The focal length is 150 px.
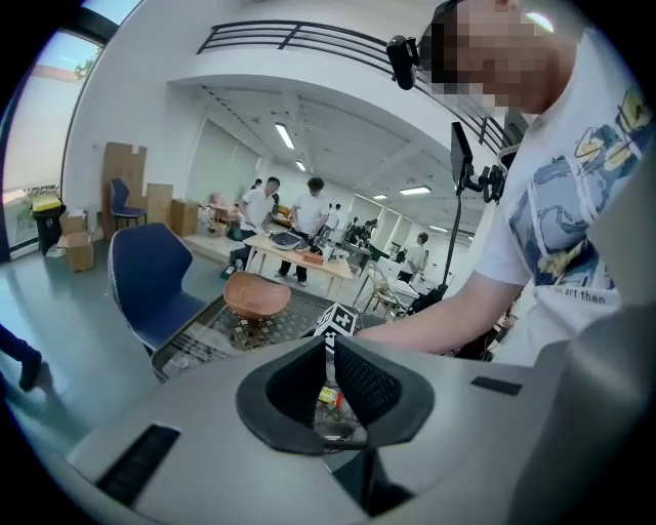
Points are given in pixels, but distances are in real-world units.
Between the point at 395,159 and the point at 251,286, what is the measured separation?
10.478 feet

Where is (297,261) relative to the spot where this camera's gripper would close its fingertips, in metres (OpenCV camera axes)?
(-0.377, -0.040, 1.654)

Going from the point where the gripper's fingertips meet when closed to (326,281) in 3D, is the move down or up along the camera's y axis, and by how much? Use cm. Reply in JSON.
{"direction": "down", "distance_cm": 39.1}

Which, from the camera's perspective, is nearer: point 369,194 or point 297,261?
point 297,261

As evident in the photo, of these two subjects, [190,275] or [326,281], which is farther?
[326,281]

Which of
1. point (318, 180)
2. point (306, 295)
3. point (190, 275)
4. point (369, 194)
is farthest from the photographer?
point (369, 194)

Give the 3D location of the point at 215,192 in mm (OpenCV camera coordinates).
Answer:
(-3197, -1927, 3567)

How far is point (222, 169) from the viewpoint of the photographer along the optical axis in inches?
136.11

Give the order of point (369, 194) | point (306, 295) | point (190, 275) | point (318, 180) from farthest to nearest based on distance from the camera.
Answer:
point (369, 194)
point (318, 180)
point (190, 275)
point (306, 295)

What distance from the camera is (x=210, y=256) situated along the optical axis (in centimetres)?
211.9

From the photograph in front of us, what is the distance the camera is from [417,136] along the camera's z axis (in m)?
1.492

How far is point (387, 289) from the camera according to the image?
1.754 metres

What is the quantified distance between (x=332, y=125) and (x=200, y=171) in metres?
3.106

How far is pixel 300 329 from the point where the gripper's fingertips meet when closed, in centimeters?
52.7

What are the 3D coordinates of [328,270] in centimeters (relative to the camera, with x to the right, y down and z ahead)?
(-1.5, 11.5, 187.6)

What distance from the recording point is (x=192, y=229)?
2.665 metres

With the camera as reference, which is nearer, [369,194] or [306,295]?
[306,295]

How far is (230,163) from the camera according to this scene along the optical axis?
3628mm

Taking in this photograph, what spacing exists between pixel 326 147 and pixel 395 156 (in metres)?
1.815

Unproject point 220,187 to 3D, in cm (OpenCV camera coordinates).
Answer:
(-314.5, -213.4, 369.4)

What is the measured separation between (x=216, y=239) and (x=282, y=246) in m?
2.321

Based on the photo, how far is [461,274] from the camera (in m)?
2.010

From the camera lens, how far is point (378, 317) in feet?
7.329

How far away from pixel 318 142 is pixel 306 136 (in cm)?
29.9

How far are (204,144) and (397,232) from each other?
5629mm

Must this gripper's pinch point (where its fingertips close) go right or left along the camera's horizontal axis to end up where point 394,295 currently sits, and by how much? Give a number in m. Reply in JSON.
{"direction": "right", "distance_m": 0.714}

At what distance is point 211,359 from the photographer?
1.038 feet
